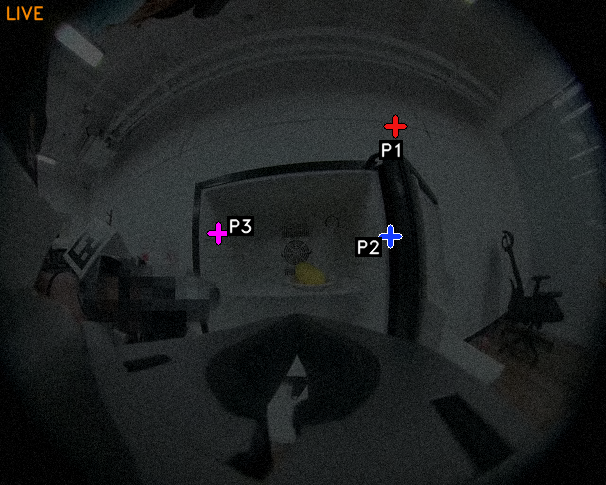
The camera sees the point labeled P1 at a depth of 87.8 centimeters.
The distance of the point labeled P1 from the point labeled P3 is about 149.3 centimeters.
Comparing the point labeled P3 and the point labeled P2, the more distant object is the point labeled P3.
